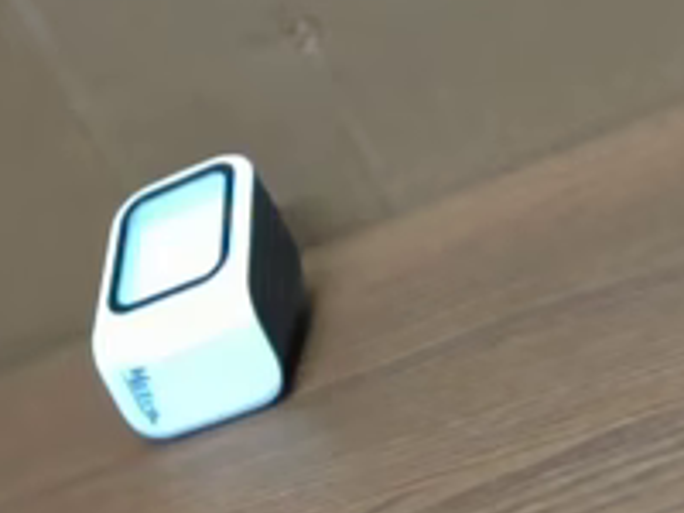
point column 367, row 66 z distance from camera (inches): 25.1
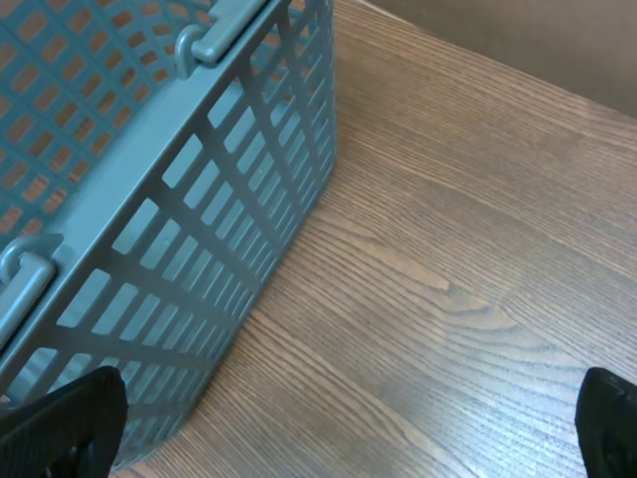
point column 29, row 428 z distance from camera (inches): 2.8
